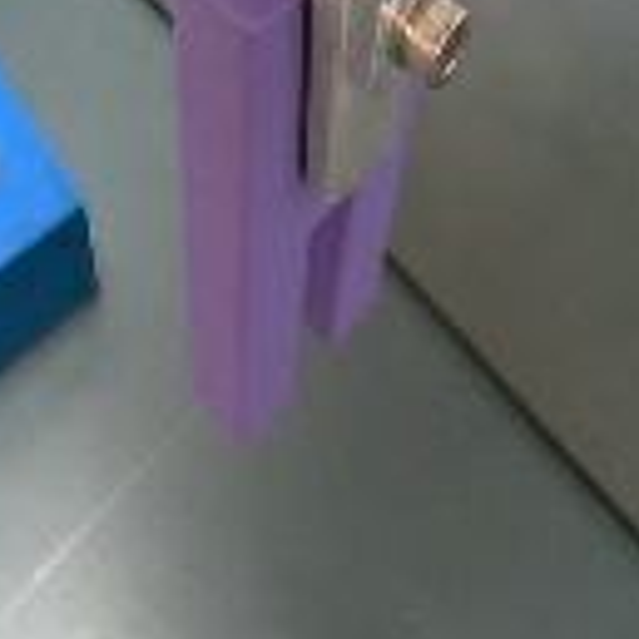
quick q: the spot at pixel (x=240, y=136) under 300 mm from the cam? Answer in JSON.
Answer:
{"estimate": true}
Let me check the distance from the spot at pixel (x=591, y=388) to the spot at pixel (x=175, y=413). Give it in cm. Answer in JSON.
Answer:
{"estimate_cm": 17.4}
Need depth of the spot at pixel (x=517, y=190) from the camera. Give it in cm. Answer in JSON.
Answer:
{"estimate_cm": 34.0}
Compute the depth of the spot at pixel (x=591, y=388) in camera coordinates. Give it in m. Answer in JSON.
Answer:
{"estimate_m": 0.332}
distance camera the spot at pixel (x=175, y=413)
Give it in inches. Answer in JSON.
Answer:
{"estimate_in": 13.0}
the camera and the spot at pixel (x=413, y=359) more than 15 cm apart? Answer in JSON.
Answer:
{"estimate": true}
